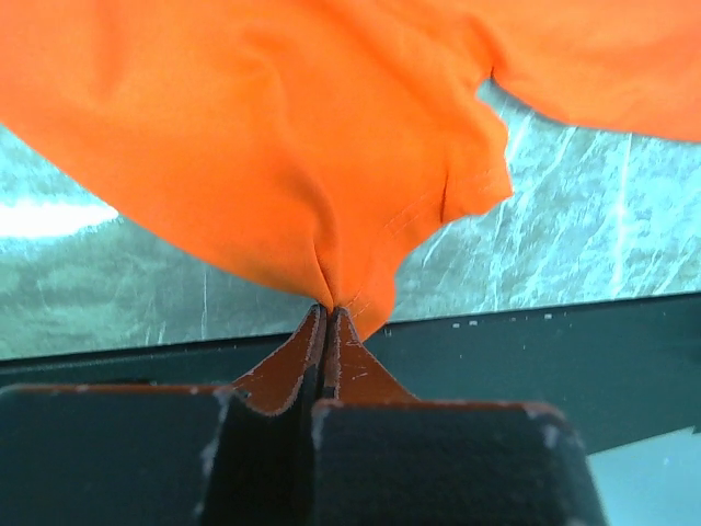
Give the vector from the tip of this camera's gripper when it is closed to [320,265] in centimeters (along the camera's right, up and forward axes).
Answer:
(-0.6, 1.8, 3.3)

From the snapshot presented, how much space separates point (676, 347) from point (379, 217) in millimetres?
262

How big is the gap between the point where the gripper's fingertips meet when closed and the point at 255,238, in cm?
4.8

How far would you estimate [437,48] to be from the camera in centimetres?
17.0

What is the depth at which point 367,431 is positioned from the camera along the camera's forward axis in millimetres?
32

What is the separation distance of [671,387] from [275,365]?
35.0 cm

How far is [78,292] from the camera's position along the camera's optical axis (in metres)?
0.16

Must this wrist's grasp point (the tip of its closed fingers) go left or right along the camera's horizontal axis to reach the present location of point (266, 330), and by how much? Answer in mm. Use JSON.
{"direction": "left", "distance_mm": 31}

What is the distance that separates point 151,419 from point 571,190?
0.24 metres

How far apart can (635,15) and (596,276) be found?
0.451ft

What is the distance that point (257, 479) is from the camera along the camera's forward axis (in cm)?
5.0

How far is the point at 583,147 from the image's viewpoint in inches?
8.79

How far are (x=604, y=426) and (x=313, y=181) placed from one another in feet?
0.92

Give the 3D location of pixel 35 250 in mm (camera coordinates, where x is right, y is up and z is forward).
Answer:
(-114, 6, 154)

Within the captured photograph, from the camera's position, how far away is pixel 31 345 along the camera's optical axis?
0.535 feet

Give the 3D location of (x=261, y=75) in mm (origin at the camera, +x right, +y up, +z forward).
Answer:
(-32, 70, 156)

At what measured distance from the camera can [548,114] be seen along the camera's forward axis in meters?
0.20

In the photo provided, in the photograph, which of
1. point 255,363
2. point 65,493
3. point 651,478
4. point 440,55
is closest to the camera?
point 65,493

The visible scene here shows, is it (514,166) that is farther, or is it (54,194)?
(514,166)

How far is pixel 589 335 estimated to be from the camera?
0.882ft

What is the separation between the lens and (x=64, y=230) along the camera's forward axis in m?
0.15

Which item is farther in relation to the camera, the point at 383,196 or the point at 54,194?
the point at 383,196

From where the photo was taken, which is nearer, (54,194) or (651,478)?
(54,194)

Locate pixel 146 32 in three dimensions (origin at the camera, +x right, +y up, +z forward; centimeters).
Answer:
(-6.7, 7.7, 14.0)

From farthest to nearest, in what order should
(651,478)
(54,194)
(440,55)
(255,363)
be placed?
(651,478)
(255,363)
(440,55)
(54,194)

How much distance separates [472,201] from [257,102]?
10.3 cm

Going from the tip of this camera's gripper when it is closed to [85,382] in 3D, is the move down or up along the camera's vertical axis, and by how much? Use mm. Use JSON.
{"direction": "down", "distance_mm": 30}
